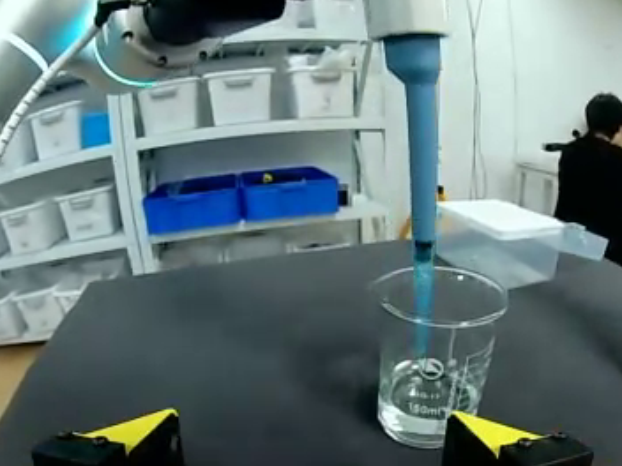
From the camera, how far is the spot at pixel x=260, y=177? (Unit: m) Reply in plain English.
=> I'd estimate 1.95 m.
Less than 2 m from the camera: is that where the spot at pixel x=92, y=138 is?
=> Yes
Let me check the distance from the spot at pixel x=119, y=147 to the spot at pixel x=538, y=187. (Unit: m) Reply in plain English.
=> Best guess: 2.56 m.
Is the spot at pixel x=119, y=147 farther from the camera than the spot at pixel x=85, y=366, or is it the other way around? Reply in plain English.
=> The spot at pixel x=119, y=147.
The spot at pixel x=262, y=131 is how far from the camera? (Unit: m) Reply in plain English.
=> Roughly 1.54 m from the viewpoint.
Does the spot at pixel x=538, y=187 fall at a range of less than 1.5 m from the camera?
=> No
